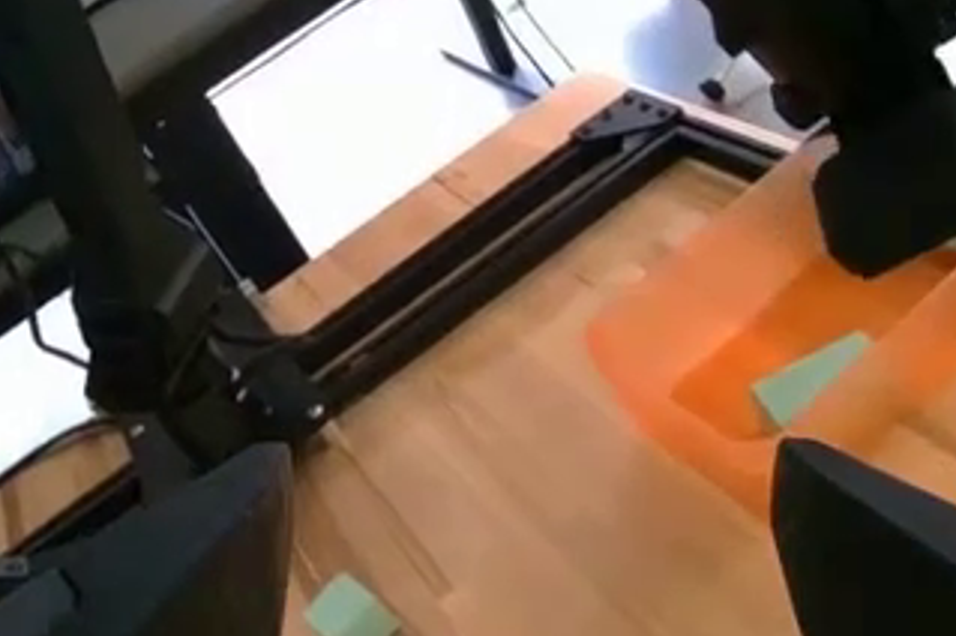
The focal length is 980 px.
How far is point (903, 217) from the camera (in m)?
0.320
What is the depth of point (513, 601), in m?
0.477
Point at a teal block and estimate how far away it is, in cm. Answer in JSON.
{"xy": [349, 616], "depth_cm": 47.8}
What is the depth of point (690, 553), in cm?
45.5
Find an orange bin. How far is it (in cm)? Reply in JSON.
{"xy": [747, 298], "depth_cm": 54.9}
